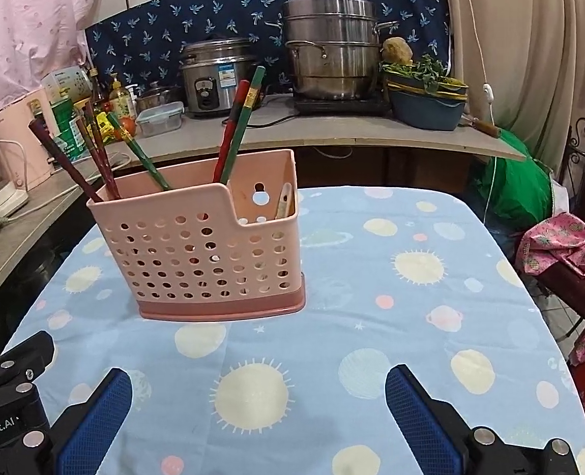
Operator: I'd like the distance from the camera to the spot at pixel (514, 293). Give it in meters.
Robot: In this image, the depth of the spot at pixel (514, 293) is roughly 0.305 meters.
Operator: How far off is the spot at pixel (369, 459) from the spot at pixel (494, 190) in meters?
Robot: In the real scene, the spot at pixel (494, 190) and the spot at pixel (369, 459) are separated by 0.931 meters, point to point.
Operator: Which is closer: the spot at pixel (297, 464), the spot at pixel (432, 125)?
Robot: Measured from the camera, the closer of the spot at pixel (297, 464) and the spot at pixel (432, 125) is the spot at pixel (297, 464).
Operator: If you measured from the camera, would the spot at pixel (369, 459) or the spot at pixel (494, 190) be closer?
Robot: Looking at the spot at pixel (369, 459) and the spot at pixel (494, 190), what sits nearer the lens is the spot at pixel (369, 459).
Operator: Does the spot at pixel (80, 160) or the spot at pixel (500, 420) sit farther from the camera?
Robot: Given the spot at pixel (80, 160) and the spot at pixel (500, 420), the farther one from the lens is the spot at pixel (80, 160).
